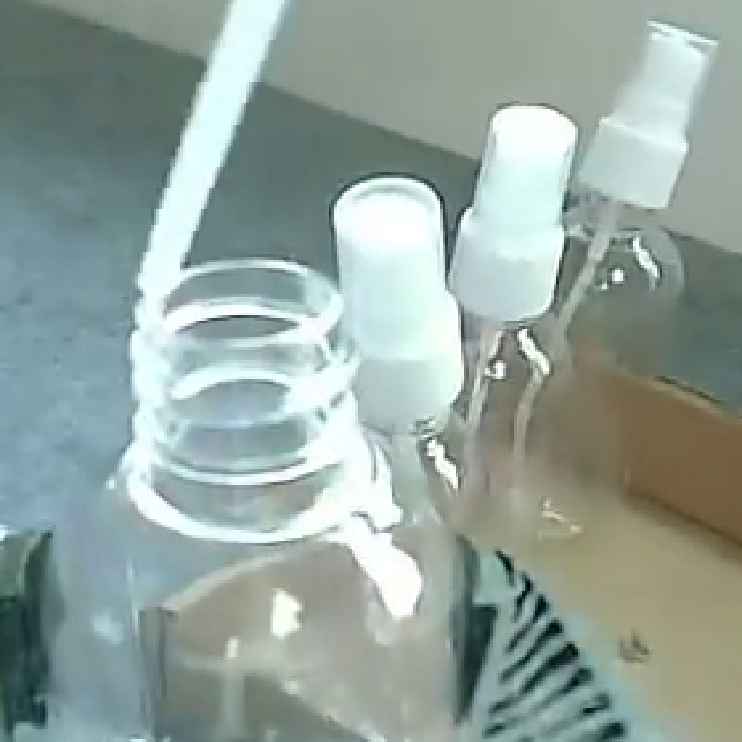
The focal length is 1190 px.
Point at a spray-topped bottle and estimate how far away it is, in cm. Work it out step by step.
Position in the image: (621, 282)
Edges: (601, 364), (672, 27)
Size in the image = √((672 - 601)² + (364 - 27)²) = 344 px
Actual size ≈ 8.5 cm
Distance from the camera = focal length · actual size / size in the image = 1190 · 8.5 / 344 = 29.4 cm
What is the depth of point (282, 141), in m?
0.541
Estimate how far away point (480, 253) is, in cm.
24.7
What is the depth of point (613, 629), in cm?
31.6
